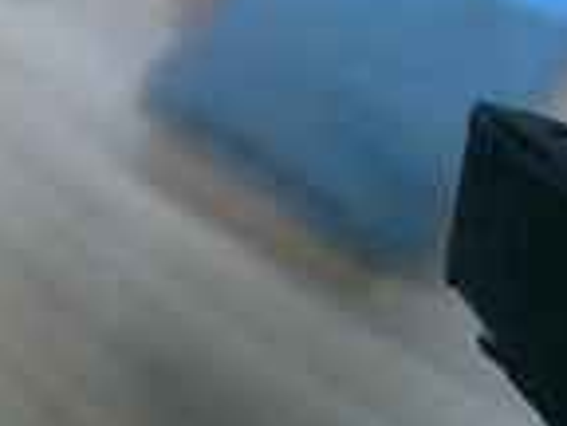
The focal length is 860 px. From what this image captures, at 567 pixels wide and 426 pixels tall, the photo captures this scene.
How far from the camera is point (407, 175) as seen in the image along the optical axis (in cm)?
15.1

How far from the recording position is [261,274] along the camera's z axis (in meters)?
0.16

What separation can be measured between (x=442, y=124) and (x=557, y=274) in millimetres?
71

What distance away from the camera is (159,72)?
0.494ft

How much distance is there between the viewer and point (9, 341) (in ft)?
0.48

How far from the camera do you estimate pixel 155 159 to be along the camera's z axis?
0.16m

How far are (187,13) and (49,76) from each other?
1.25 inches

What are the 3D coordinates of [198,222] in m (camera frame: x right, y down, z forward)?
(-0.016, 0.002, 0.160)

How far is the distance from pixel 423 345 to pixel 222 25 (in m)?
0.07

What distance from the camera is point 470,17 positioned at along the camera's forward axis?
0.17 metres

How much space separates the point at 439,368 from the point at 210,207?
4.8cm

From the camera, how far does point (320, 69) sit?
6.13 inches

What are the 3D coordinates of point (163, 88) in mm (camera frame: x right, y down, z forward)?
(-21, -22, 150)

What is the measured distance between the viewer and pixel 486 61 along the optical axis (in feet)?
0.54

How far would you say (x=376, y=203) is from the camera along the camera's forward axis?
0.485 ft

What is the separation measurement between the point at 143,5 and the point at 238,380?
0.08m

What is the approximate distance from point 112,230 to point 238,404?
0.04 metres

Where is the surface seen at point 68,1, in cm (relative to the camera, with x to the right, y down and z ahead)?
(-4.4, -4.4, 17.1)
